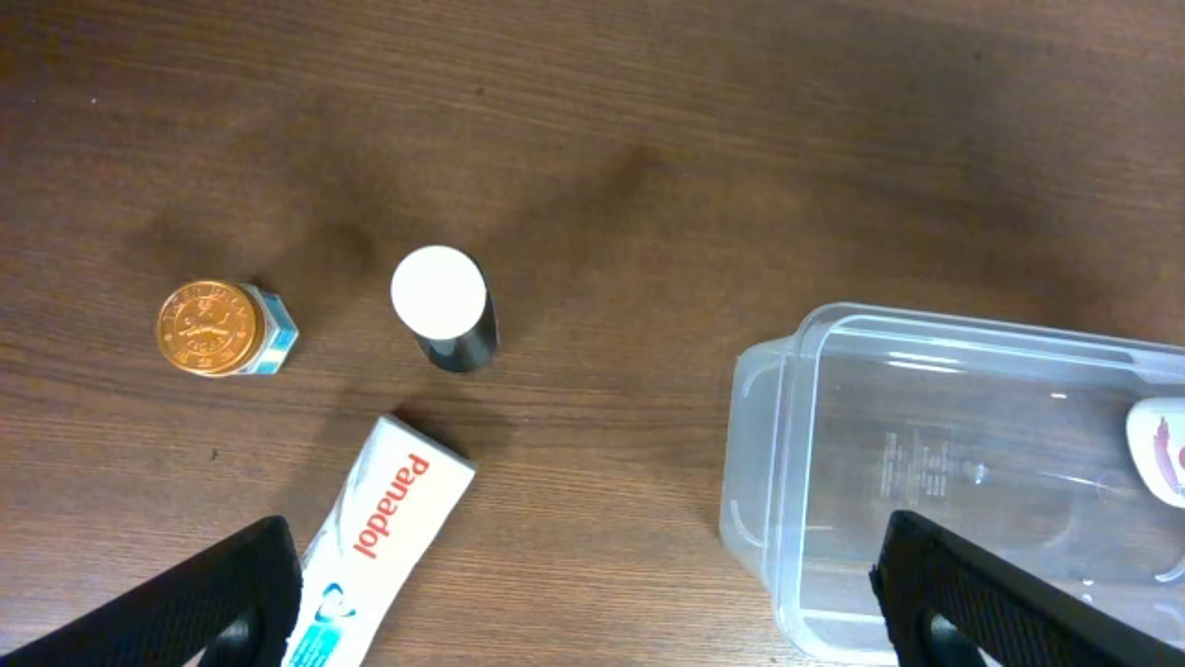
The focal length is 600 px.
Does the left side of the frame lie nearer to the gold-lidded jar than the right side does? Yes.
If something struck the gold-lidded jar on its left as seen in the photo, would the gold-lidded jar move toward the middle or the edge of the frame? The middle.
